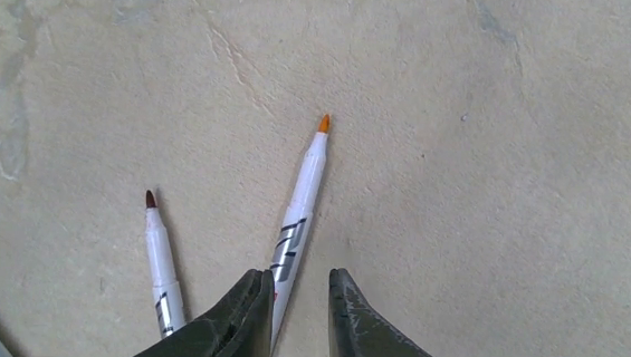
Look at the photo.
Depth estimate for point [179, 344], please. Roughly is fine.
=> 85mm
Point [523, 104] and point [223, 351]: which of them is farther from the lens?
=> Point [523, 104]
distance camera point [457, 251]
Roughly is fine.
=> 181mm
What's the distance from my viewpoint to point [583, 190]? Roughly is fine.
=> 178mm
